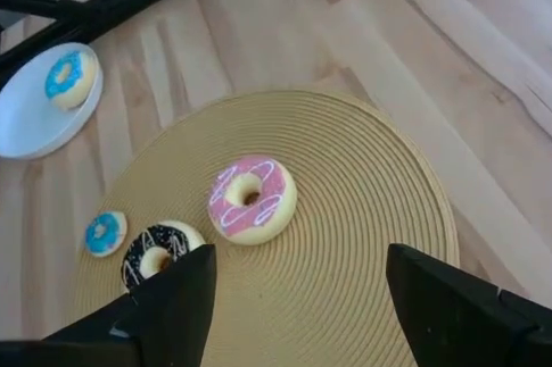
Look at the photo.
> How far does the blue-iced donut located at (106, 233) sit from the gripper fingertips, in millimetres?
326 mm
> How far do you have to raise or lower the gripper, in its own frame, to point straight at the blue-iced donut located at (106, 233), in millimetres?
109 mm down
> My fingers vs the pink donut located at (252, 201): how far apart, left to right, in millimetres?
33 mm left
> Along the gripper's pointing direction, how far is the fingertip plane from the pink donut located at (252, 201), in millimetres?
224 mm
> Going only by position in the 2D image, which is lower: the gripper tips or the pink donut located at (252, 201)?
the gripper tips
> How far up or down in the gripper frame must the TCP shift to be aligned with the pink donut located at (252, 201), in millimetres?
65 mm down
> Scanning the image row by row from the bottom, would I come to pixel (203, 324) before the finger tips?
yes
